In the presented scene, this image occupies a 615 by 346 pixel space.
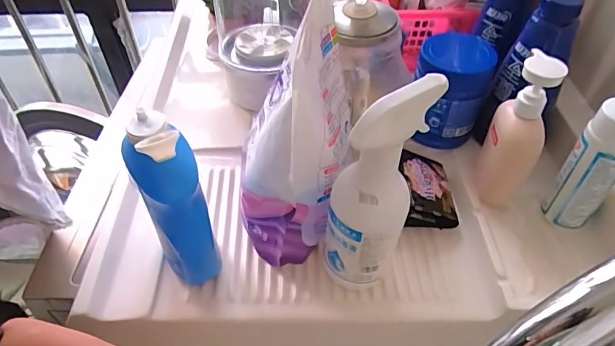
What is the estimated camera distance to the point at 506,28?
1.830 feet

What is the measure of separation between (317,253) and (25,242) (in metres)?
0.512

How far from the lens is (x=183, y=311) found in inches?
17.50

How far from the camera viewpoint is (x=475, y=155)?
56.7 centimetres

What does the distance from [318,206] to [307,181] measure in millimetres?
40

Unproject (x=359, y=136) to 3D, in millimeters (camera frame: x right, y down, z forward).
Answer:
(37, -26, 314)

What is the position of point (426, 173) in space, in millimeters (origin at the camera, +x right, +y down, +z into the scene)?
(141, 0, 525)

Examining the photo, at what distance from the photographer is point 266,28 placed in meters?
0.621

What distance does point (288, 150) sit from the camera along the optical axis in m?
0.381

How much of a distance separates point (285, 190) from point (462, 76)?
0.810ft

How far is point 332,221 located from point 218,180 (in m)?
0.217

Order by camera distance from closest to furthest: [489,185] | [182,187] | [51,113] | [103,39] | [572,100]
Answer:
1. [182,187]
2. [489,185]
3. [572,100]
4. [51,113]
5. [103,39]

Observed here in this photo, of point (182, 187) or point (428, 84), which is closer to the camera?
point (428, 84)

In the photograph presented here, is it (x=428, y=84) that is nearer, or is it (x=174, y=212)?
(x=428, y=84)

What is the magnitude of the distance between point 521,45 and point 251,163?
34.1 centimetres

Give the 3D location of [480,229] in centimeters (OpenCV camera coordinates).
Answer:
(19.9, 6.5, 51.2)

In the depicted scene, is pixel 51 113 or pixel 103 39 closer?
pixel 51 113

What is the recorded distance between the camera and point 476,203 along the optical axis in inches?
20.22

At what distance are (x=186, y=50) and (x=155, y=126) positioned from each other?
773mm

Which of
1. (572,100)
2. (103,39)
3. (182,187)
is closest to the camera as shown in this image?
(182,187)

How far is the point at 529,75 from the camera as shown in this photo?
0.427m

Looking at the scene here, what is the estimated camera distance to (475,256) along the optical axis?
0.510 metres

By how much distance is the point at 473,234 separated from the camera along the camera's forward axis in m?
0.515
